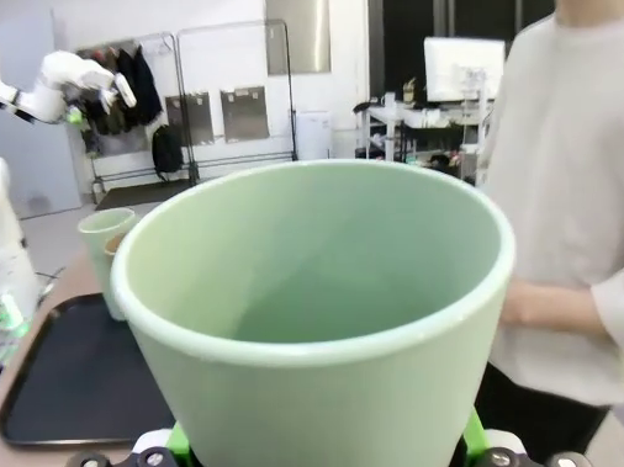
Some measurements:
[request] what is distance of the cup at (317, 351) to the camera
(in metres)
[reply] About 0.06 m from the camera.
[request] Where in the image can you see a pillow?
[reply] I don't see a pillow.
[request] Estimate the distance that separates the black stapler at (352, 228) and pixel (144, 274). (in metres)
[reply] I don't see any black stapler in this image.
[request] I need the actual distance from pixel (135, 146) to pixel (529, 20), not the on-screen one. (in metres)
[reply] Close to 4.44 m.
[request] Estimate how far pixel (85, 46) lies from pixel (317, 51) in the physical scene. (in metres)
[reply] I'd say 2.24 m.
